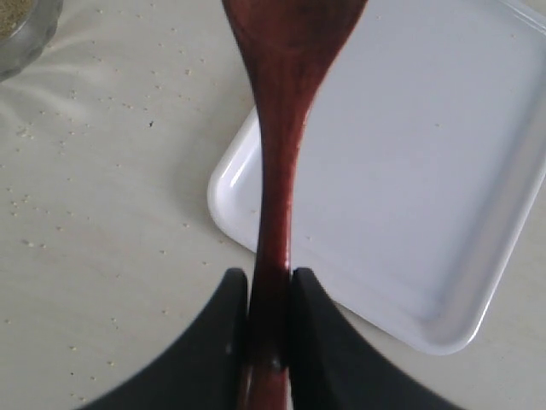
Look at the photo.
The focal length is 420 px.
The distance from the camera to the spot at pixel (14, 221) is 265 mm.
When the spot at pixel (13, 278) and the spot at pixel (393, 32) are compared by camera distance, the farther is the spot at pixel (393, 32).
The z-distance from the camera to the spot at pixel (387, 272) is 284 mm.
The Euclidean distance from the spot at pixel (393, 32) to the spot at pixel (14, 221) measures 292 mm.
Looking through the camera, the spot at pixel (187, 254) is about 273 mm away.
The camera sees the spot at pixel (164, 30) at a depth of 300 mm.
Looking through the camera, the spot at pixel (398, 113) is about 307 mm away.
